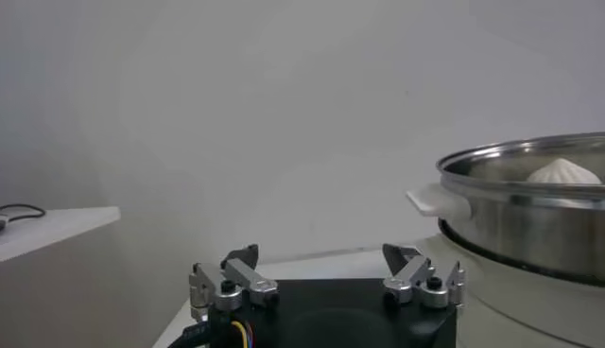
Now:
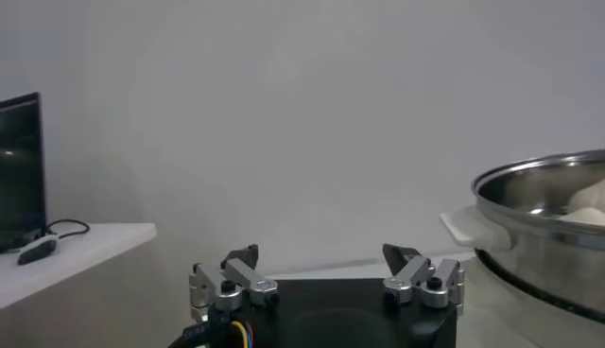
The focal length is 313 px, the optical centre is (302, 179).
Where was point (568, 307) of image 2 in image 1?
[521, 267]
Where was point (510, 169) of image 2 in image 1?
[473, 153]
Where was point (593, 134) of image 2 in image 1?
[547, 129]
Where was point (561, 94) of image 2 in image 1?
[519, 90]
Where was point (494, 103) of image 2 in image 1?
[460, 97]
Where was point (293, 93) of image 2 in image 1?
[267, 81]
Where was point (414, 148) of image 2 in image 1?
[385, 140]
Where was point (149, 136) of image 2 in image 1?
[116, 122]
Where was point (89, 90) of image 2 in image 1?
[50, 71]
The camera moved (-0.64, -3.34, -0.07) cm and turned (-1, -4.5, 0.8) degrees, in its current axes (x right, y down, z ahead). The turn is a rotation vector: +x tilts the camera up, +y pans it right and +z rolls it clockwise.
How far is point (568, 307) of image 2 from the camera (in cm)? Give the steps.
Same point in image 1: (521, 267)
Lens distortion: small
Without the rotation = (521, 267) rotated by (1, 4.5, -0.8) degrees = (560, 263)
Disparity in y = 263 − 307 = -44 px
Pixels from centre = 263 − 179 = 84 px
Depth = (focal length × move down − pixels from centre × move ahead) ÷ disparity = (313 × (-3.34) − 84 × (-0.07)) ÷ (-44) = (-1045.42 − (-5.88)) ÷ (-44) = -1039.54 ÷ (-44) = 23.6 cm
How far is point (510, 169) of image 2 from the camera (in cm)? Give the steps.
Same point in image 1: (473, 153)
Lens distortion: small
Without the rotation = (473, 153) rotated by (1, 4.5, -0.8) degrees = (506, 143)
Disparity in y = 143 − 169 = -26 px
Pixels from centre = 143 − 179 = -36 px
Depth = (focal length × move down − pixels from centre × move ahead) ÷ disparity = (313 × (-3.34) − (-36) × (-0.07)) ÷ (-26) = (-1045.42 − 2.52) ÷ (-26) = -1047.94 ÷ (-26) = 40.3 cm
